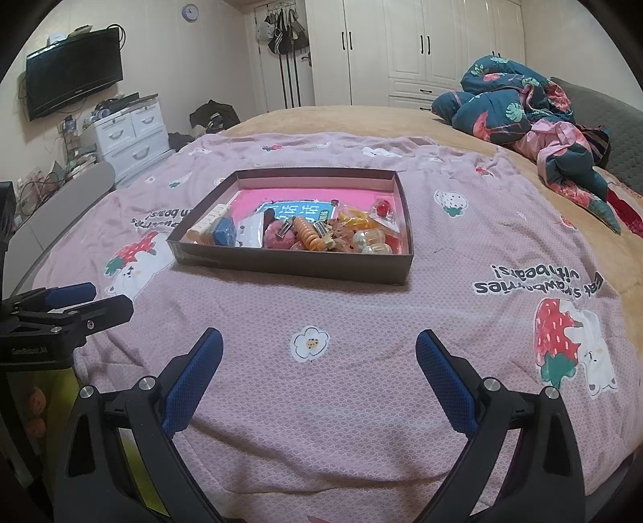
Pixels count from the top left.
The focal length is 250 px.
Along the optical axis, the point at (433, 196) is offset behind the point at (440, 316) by 152 millimeters.
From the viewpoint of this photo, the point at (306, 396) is 167 millimeters away.
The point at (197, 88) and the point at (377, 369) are 2780 millimeters apart.
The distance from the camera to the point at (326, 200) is 389 millimeters.
